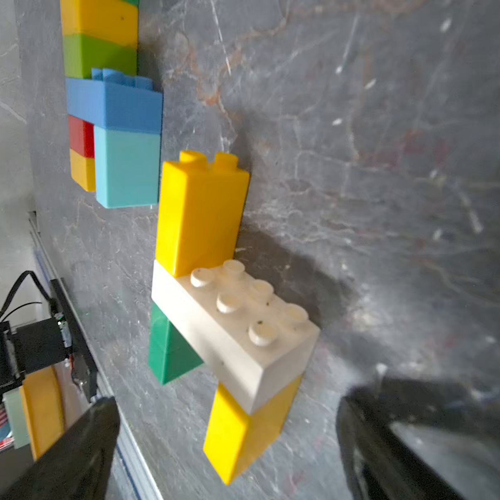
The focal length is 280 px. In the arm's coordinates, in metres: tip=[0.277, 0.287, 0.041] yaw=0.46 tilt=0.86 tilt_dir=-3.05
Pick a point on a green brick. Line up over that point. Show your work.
Green brick: pixel (88, 53)
Spot straight below the gripper: (235, 408)
Gap right in the picture ≈ -0.109 m
Gap up in the picture ≈ 0.134 m
Picture right, in the arm's axes = (cos(yaw), sin(yaw)) = (cos(0.46), sin(0.46)) = (0.896, 0.444)
Picture up, in the arm's axes = (-sin(yaw), cos(yaw)) = (-0.444, 0.896)
Move = gap right · picture right + gap up · picture up = -0.109 · (0.896, 0.444) + 0.134 · (-0.444, 0.896) = (-0.157, 0.072) m
New position = tip + move = (0.277, 0.287) + (-0.157, 0.072) = (0.120, 0.359) m
Length of the move = √((-0.157)² + 0.072²) = 0.173 m
Lined up already (within 0.02 m)? 0.173 ≥ 0.02, so no
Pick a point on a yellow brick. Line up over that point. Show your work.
Yellow brick: pixel (202, 193)
Spot straight below the gripper: (235, 408)
Gap right in the picture ≈ -0.024 m
Gap up in the picture ≈ 0.067 m
Picture right, in the arm's axes = (cos(yaw), sin(yaw)) = (cos(0.46), sin(0.46)) = (0.896, 0.444)
Picture up, in the arm's axes = (-sin(yaw), cos(yaw)) = (-0.444, 0.896)
Move = gap right · picture right + gap up · picture up = -0.024 · (0.896, 0.444) + 0.067 · (-0.444, 0.896) = (-0.051, 0.049) m
New position = tip + move = (0.277, 0.287) + (-0.051, 0.049) = (0.226, 0.336) m
Length of the move = √((-0.051)² + 0.049²) = 0.071 m
Lined up already (within 0.02 m)? 0.071 ≥ 0.02, so no
